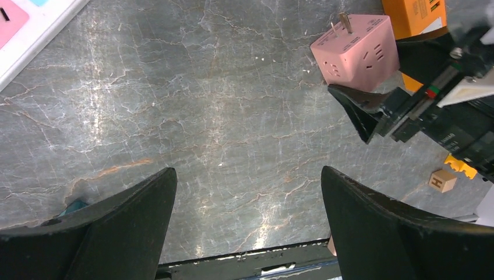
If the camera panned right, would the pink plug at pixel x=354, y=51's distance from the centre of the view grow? no
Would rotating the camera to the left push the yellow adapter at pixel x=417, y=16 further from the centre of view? yes
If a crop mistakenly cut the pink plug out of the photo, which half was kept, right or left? left
